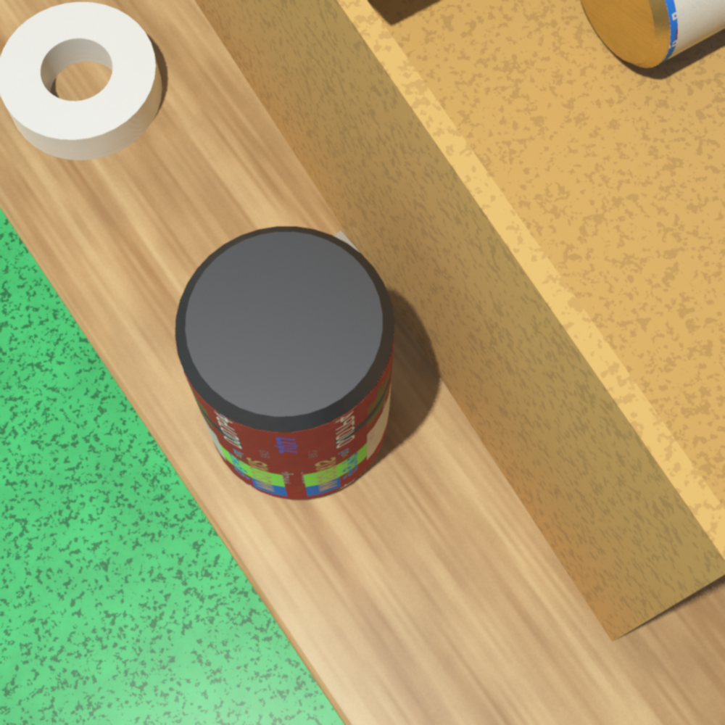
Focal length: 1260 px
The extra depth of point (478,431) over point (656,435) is 17.1 cm.
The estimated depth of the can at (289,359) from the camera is 41.8 cm.
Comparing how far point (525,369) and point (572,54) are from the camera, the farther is point (572,54).
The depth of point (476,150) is 56.3 cm.
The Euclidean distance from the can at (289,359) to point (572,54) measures 24.5 cm.
